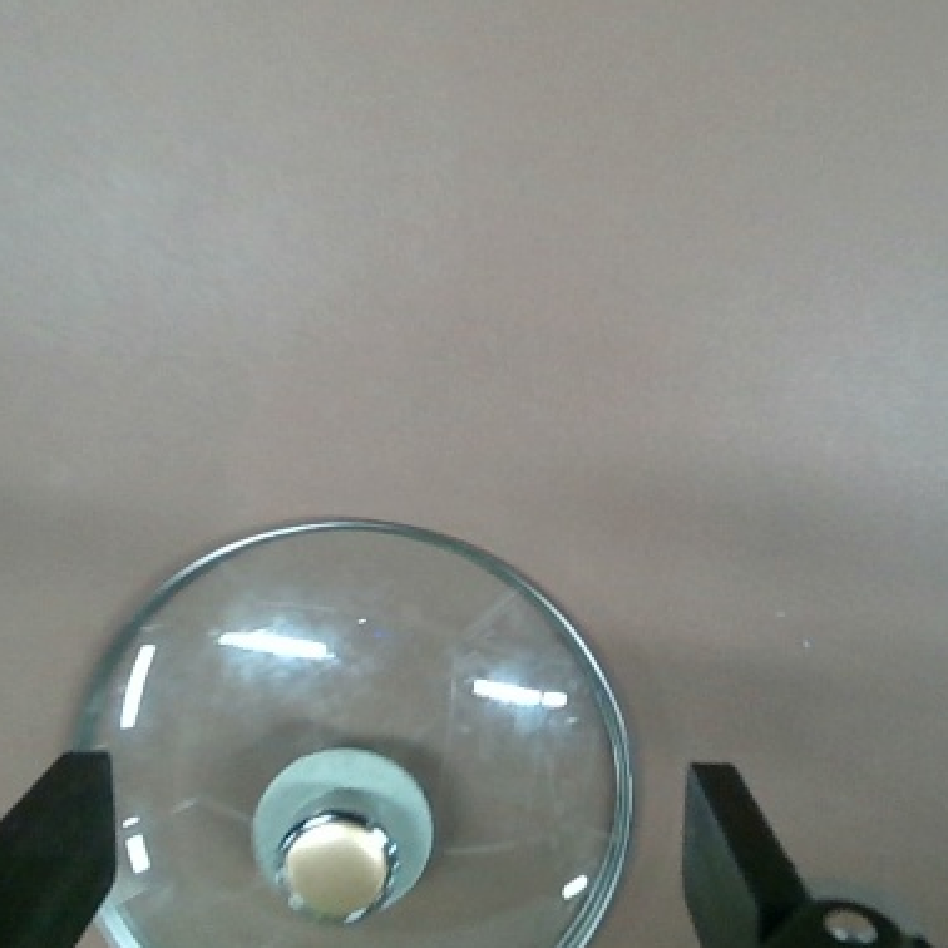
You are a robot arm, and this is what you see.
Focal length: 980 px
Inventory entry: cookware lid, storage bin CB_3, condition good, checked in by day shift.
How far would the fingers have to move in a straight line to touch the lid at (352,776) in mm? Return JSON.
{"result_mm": 223}
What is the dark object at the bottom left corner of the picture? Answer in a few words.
A black gripper finger
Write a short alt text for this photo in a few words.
Clear pot lid between gripper fingers
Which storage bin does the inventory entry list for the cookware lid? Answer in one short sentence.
The entry lists storage bin CB_3.
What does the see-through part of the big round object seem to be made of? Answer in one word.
Glass
